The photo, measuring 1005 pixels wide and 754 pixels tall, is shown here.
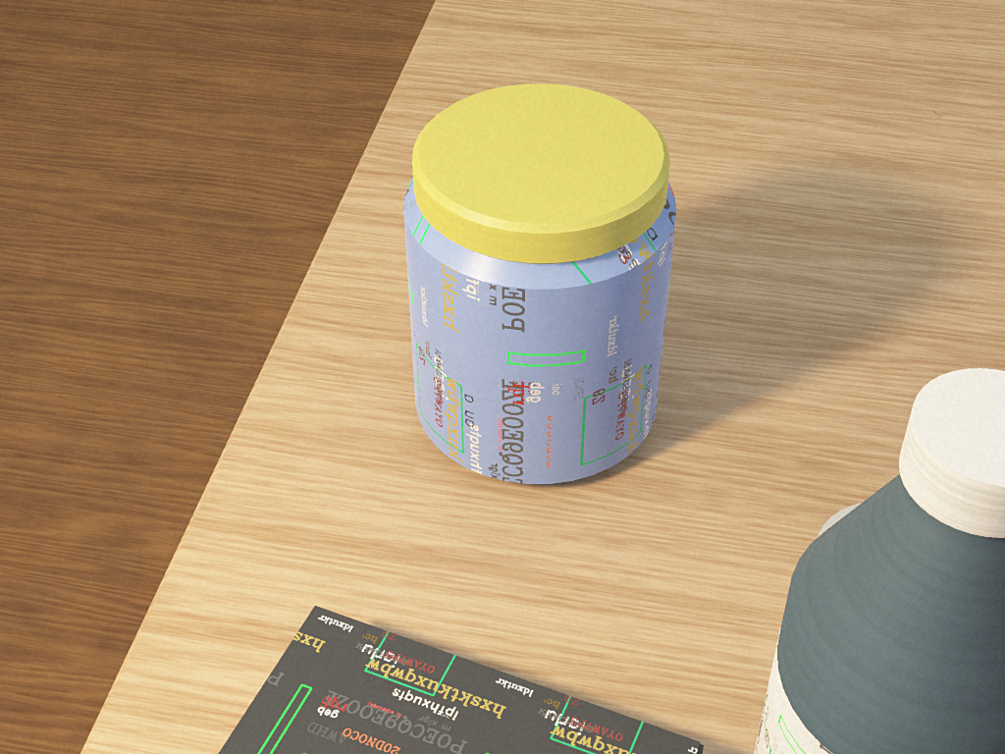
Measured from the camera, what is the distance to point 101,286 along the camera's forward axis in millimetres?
1782

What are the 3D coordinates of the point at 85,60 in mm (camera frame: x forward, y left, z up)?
(2168, 622, 472)

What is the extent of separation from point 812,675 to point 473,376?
0.641 ft

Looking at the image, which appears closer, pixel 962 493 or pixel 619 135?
pixel 962 493

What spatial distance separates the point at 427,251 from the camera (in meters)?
0.44

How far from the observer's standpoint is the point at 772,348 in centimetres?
54.5

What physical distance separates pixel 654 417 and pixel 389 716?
0.16 meters

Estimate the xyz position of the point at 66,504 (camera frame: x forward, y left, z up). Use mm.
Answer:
(1521, 457, -133)

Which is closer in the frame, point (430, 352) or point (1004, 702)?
point (1004, 702)

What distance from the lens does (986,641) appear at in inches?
10.54

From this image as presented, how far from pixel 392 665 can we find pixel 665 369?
17.4cm

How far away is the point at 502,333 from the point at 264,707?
0.427 feet

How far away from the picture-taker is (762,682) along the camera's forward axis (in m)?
0.44

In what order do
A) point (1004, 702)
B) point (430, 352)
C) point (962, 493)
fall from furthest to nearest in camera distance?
1. point (430, 352)
2. point (1004, 702)
3. point (962, 493)

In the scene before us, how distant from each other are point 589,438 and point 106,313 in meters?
1.37

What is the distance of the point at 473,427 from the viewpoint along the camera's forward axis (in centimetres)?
47.6

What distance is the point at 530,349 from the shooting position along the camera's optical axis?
1.460 feet

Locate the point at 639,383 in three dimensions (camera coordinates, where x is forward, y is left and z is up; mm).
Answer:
(476, -45, -2)

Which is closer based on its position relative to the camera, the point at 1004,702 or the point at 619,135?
the point at 1004,702

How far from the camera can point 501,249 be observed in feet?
1.40

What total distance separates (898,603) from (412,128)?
42.7 cm

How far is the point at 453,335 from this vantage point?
45.4 cm

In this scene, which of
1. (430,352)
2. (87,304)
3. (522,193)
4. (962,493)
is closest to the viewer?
(962,493)
